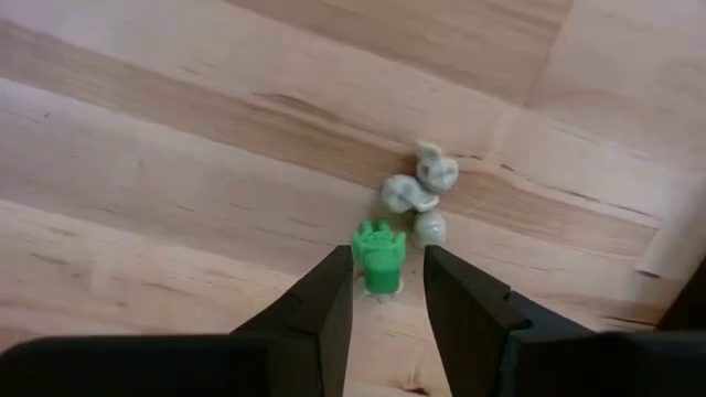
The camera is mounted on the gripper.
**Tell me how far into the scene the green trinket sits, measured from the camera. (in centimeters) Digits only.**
11.2

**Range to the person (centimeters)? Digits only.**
not in frame

